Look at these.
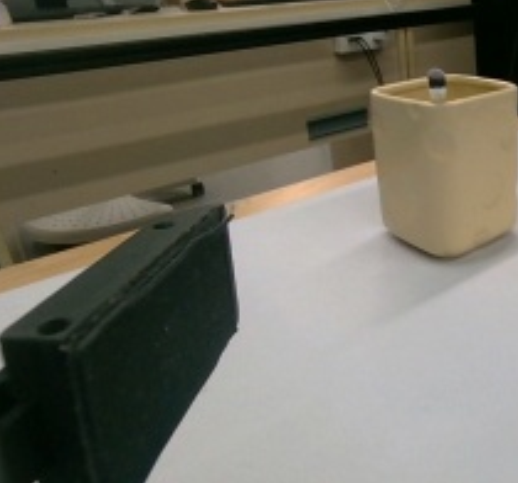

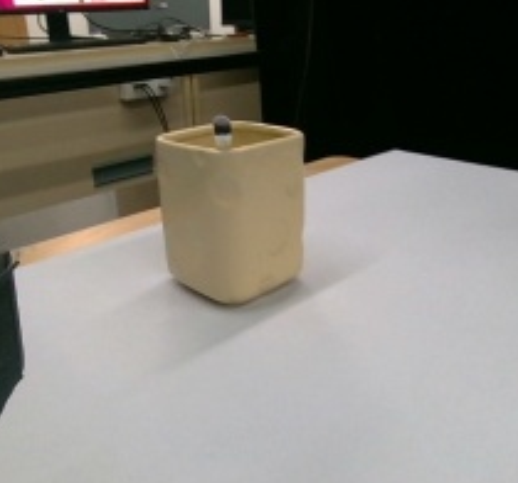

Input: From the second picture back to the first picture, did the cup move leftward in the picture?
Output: No
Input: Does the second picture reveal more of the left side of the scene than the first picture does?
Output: No
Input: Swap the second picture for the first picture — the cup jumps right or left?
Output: Right
